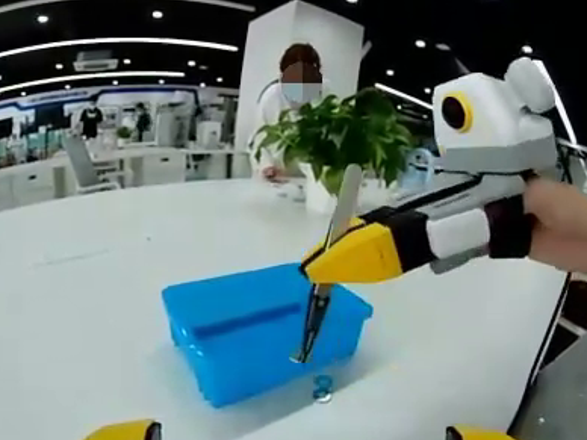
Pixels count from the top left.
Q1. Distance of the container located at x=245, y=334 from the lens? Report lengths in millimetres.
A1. 307 millimetres or so.

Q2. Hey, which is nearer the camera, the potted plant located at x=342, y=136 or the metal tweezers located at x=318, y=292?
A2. The metal tweezers is closer to the camera.

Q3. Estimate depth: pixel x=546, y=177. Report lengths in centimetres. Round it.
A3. About 15 centimetres.

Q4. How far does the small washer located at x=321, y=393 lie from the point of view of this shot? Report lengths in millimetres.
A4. Depth: 238 millimetres.

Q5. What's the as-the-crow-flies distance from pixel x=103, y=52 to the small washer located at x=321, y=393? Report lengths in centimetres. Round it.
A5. I'd say 564 centimetres.

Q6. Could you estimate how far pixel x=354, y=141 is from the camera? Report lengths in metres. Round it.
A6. I'd say 0.70 metres.

